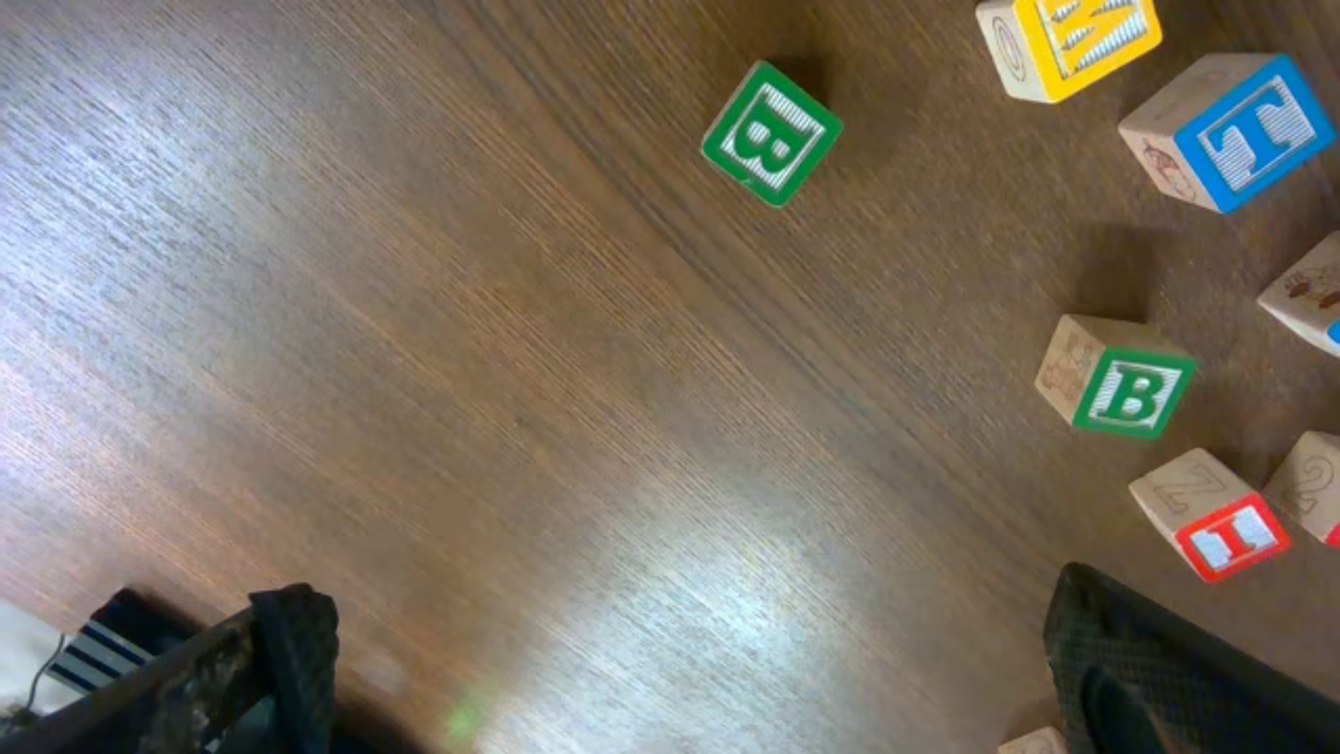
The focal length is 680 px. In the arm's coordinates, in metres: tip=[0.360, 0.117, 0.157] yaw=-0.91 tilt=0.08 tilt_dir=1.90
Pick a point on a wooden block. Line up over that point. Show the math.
Wooden block: pixel (1211, 516)
Going straight down, the gripper lands at: (705, 282)
Offset right in the image ~ 0.180 m
Offset up in the image ~ -0.069 m
Image right, in the arm's axes = (cos(yaw), sin(yaw)) = (cos(-0.91), sin(-0.91)) = (0.614, -0.790)
Image up, in the arm's axes = (-sin(yaw), cos(yaw)) = (0.790, 0.614)
Move = offset right * image right + offset up * image up = 0.180 * (0.614, -0.790) + (-0.069) * (0.790, 0.614) = (0.056, -0.185) m
Goal = tip + move = (0.360, 0.117) + (0.056, -0.185) = (0.416, -0.068) m
Distance to move = sqrt(0.056**2 + (-0.185)**2) = 0.193 m
Lined up before moving (within 0.02 m)? 0.193 >= 0.02, so no
